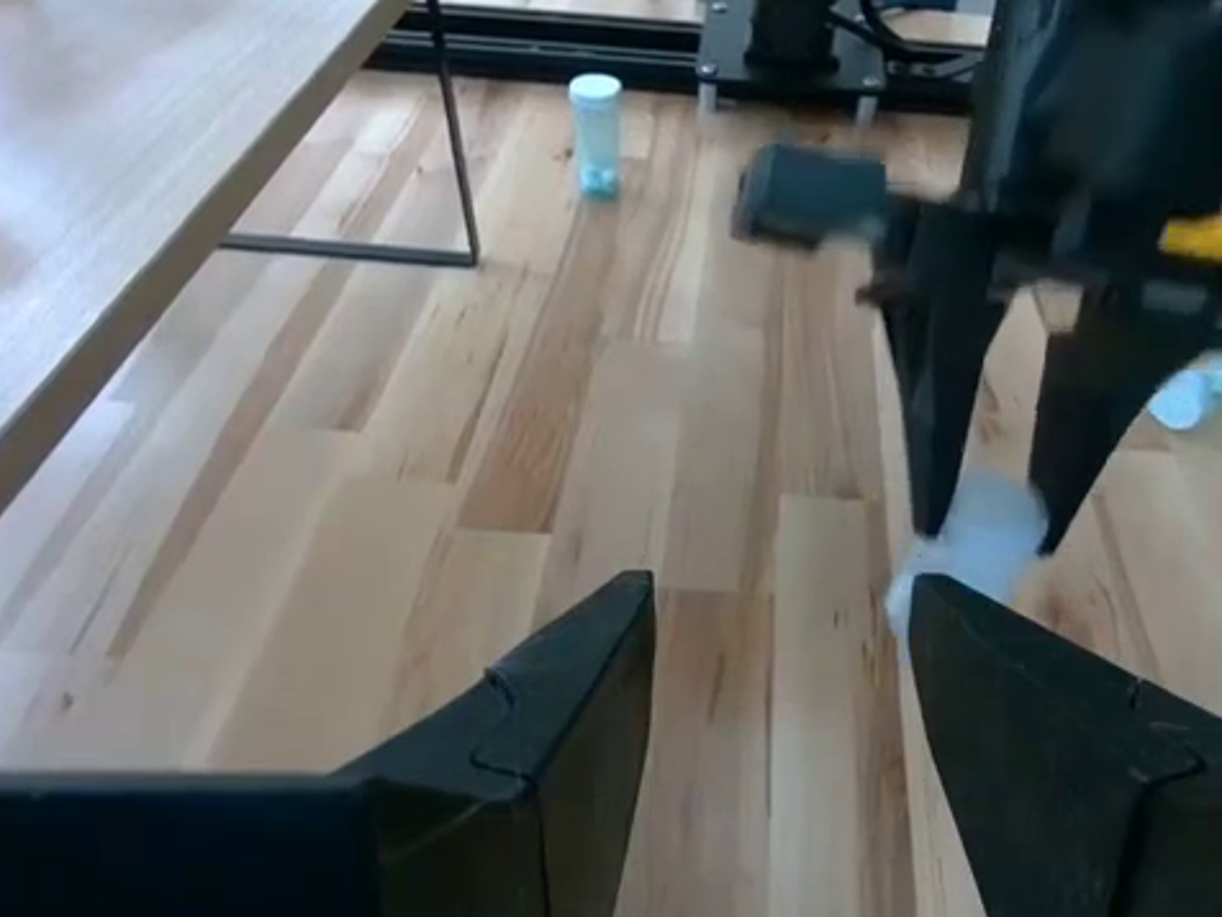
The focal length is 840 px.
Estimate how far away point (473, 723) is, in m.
0.065
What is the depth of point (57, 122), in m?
0.225
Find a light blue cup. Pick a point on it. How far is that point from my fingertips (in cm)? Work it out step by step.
Where the fingertips would meet: at (799, 615), depth ≈ 11.0 cm
Light blue cup: at (594, 88), depth ≈ 44.2 cm
Ahead = object depth − fingertip depth = 44.2 − 11.0 = 33.2 cm
Right of the fingertips ≈ -7.8 cm
Down from the fingertips ≈ -22.2 cm
Straight-line distance = √(ahead² + right² + down²) = √(33.2² + (-7.8)² + (-22.2)²) = 40.7 cm
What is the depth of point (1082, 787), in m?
0.067
